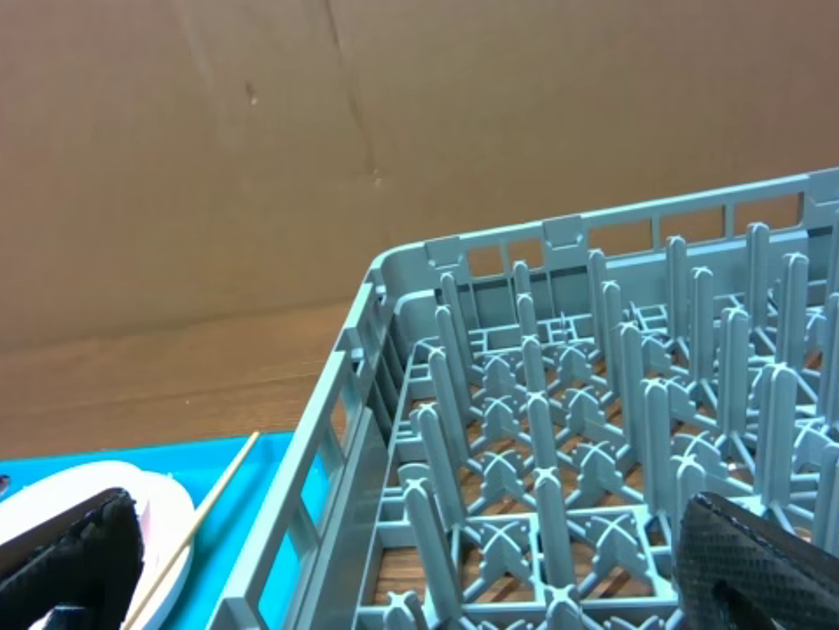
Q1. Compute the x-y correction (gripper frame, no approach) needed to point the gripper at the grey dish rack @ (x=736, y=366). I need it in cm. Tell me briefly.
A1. You'd move 18 cm right and 8 cm down.

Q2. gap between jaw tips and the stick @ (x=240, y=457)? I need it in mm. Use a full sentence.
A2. The separation between the fingertips and the stick @ (x=240, y=457) measures 324 mm.

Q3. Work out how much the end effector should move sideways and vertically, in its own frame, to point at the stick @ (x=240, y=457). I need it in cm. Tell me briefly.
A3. Shift 12 cm left and 18 cm down.

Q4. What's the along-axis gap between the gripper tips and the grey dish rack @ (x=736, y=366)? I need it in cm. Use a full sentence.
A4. Counting only the direction the gripper points, the grey dish rack @ (x=736, y=366) is ahead of the jaw tips by 19 cm.

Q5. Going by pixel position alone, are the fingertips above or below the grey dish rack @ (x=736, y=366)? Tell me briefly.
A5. In the image, the fingertips are below the grey dish rack @ (x=736, y=366).

